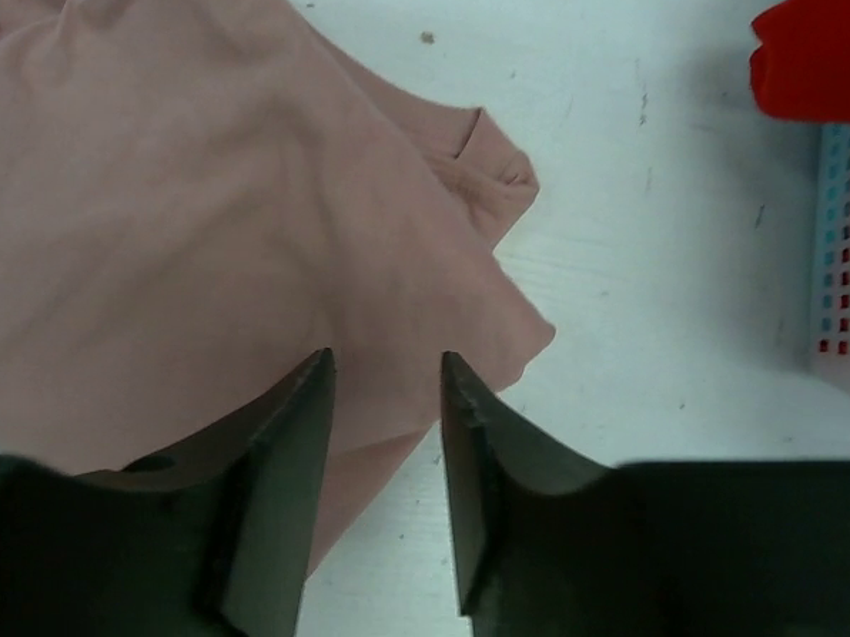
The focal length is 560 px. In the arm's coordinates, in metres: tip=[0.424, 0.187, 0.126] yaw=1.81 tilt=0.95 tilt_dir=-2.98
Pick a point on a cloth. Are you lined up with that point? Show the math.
Cloth: pixel (810, 59)
Spot straight below the gripper: (375, 356)
Offset right in the image ≈ 0.159 m
Offset up in the image ≈ 0.112 m
Image right, in the arm's axes = (cos(yaw), sin(yaw)) = (cos(1.81), sin(1.81)) = (-0.237, 0.972)
Image up, in the arm's axes = (-sin(yaw), cos(yaw)) = (-0.972, -0.237)
Move = offset right · image right + offset up · image up = 0.159 · (-0.237, 0.972) + 0.112 · (-0.972, -0.237) = (-0.147, 0.128) m
Goal = tip + move = (0.424, 0.187) + (-0.147, 0.128) = (0.277, 0.315) m
Distance to move = √((-0.147)² + 0.128²) = 0.195 m
Lined up (within 0.02 m)? 0.195 ≥ 0.02, so no
